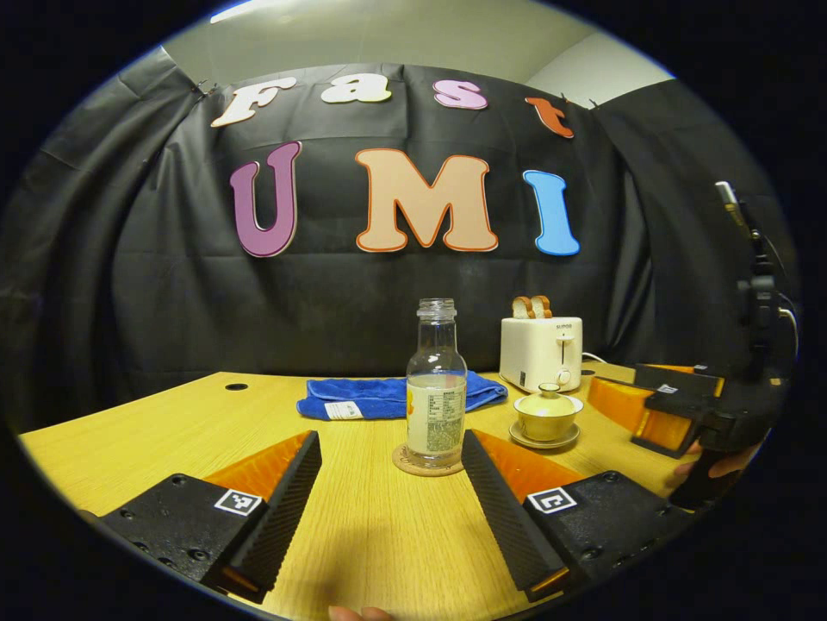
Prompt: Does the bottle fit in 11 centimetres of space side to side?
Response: yes

